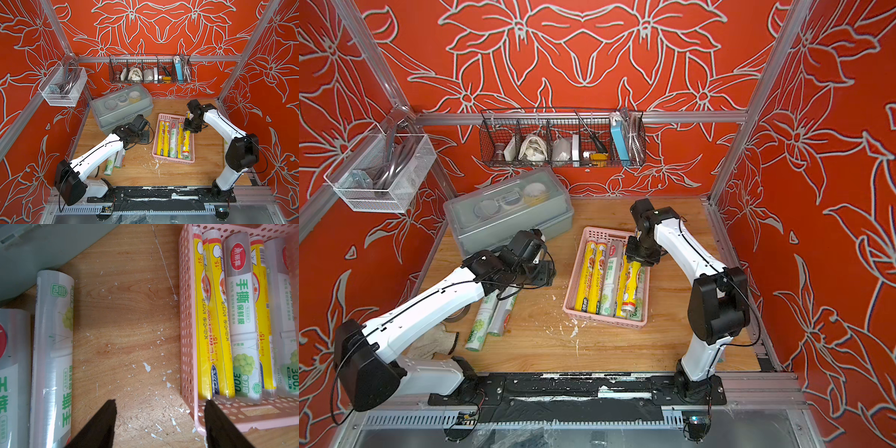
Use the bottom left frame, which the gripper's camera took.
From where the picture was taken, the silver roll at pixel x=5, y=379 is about 7.2 in away.
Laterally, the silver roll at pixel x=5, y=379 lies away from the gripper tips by 8.0 in to the left.
